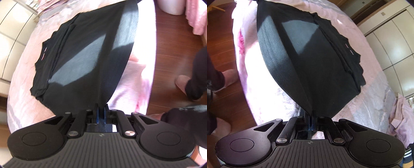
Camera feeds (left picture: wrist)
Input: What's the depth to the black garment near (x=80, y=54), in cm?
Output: About 30.9 cm.
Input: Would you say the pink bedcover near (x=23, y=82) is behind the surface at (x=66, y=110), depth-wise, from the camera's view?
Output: Yes.
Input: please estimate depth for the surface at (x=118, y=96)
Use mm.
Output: About 217 mm.
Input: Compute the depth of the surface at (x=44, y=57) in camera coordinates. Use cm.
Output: About 48.3 cm.
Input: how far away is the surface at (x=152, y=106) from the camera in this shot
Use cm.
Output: About 68.6 cm.
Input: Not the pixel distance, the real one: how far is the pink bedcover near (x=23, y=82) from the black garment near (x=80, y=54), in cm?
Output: About 65.0 cm.
